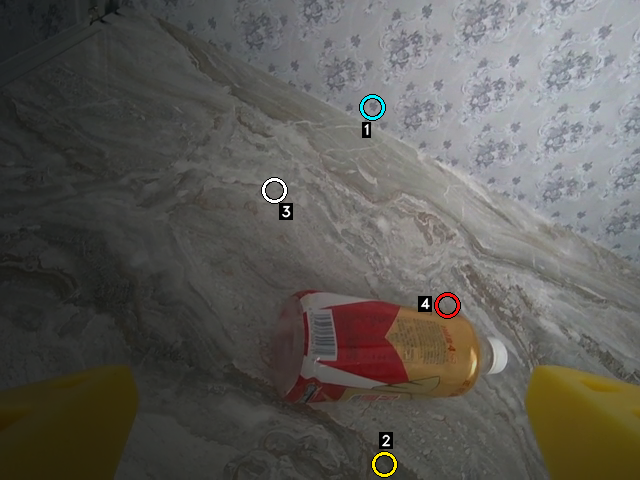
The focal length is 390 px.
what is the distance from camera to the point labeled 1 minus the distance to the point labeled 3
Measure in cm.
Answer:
14.3 cm
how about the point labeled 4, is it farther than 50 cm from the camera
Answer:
nope
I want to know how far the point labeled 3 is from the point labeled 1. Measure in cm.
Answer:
22.4 cm
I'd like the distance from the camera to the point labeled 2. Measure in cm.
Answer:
27.2 cm
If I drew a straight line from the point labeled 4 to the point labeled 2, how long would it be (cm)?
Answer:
16.5 cm
